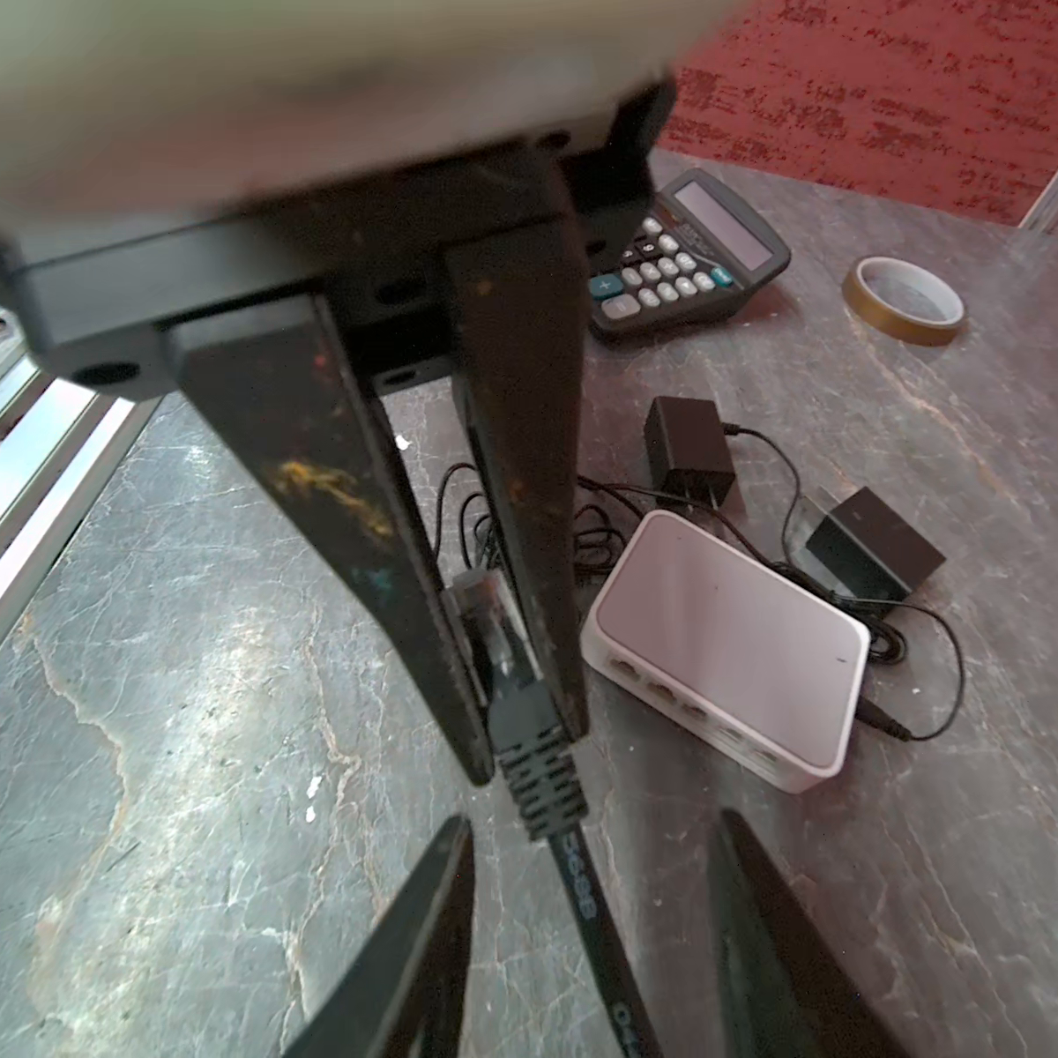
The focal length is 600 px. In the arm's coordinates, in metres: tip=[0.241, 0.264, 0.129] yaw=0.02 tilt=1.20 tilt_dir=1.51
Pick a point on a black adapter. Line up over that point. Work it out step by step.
Black adapter: pixel (689, 453)
Spot straight below the gripper: (569, 859)
Error right in the image ≈ 0.074 m
Error up in the image ≈ 0.190 m
Image right, in the arm's axes = (cos(yaw), sin(yaw)) = (cos(0.02), sin(0.02)) = (1.000, 0.020)
Image up, in the arm's axes = (-sin(yaw), cos(yaw)) = (-0.020, 1.000)
Move = error right · image right + error up · image up = 0.074 · (1.000, 0.020) + 0.190 · (-0.020, 1.000) = (0.070, 0.191) m
Goal = tip + move = (0.241, 0.264) + (0.070, 0.191) = (0.311, 0.455) m
Length of the move = √(0.070² + 0.191²) = 0.203 m
Already lined up (within 0.02 m)? 0.203 ≥ 0.02, so no
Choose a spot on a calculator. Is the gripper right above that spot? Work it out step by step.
Calculator: pixel (706, 251)
Spot straight below the gripper: (569, 859)
Error right in the image ≈ 0.105 m
Error up in the image ≈ 0.371 m
Image right, in the arm's axes = (cos(yaw), sin(yaw)) = (cos(0.02), sin(0.02)) = (1.000, 0.020)
Image up, in the arm's axes = (-sin(yaw), cos(yaw)) = (-0.020, 1.000)
Move = error right · image right + error up · image up = 0.105 · (1.000, 0.020) + 0.371 · (-0.020, 1.000) = (0.098, 0.373) m
Goal = tip + move = (0.241, 0.264) + (0.098, 0.373) = (0.339, 0.637) m
Length of the move = √(0.098² + 0.373²) = 0.386 m
Lined up (within 0.02 m)? 0.386 ≥ 0.02, so no
